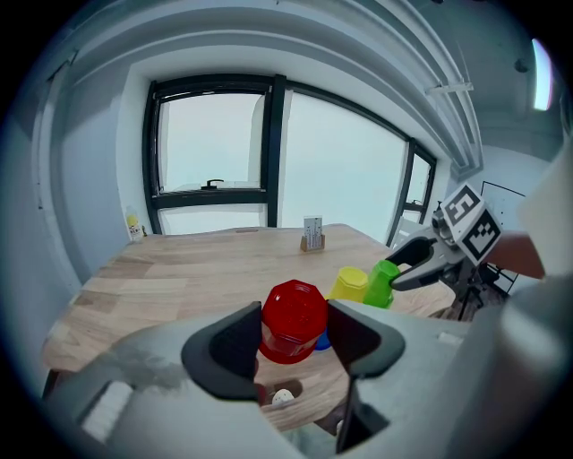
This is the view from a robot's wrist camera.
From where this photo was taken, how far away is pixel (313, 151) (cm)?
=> Roughly 98.8 cm
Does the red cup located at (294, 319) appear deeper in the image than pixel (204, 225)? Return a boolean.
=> False
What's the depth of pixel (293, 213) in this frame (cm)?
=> Roughly 114.1 cm
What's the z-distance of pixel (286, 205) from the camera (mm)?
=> Roughly 1097 mm
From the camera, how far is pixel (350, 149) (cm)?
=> Roughly 106.2 cm
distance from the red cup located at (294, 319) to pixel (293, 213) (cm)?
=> Roughly 108.3 cm
